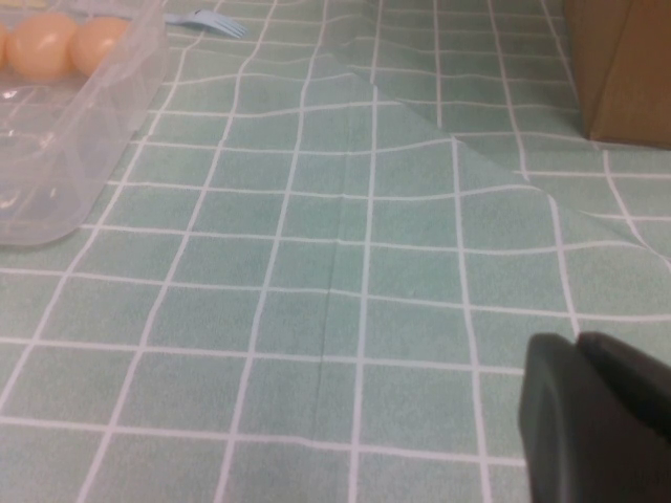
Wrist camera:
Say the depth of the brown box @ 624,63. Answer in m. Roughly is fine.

Somewhere near 0.35 meters.

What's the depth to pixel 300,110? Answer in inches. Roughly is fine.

It's roughly 16 inches from the lens.

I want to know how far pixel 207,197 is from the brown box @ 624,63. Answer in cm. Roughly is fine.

They're about 24 centimeters apart.

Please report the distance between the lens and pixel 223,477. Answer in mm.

228 millimeters or so.

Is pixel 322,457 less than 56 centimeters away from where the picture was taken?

Yep

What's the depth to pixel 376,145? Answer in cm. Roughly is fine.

About 38 centimeters.

